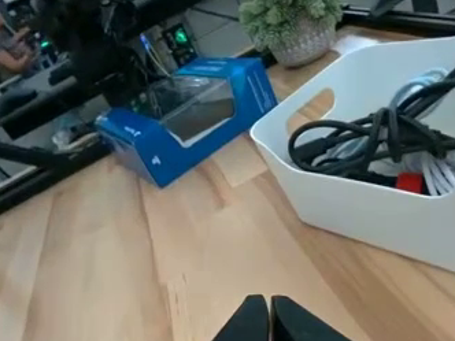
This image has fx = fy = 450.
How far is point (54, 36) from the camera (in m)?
0.555
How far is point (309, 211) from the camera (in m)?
0.324
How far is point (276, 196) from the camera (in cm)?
39.4
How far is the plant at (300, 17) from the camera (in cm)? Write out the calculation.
Actual size ~ 13.4 cm
Edges: (240, 17), (340, 17)
Size in the image = 340 - 240 = 100 px
Depth = focal length * actual size / size in the image = 450 * 13.4 / 100 = 60.3 cm
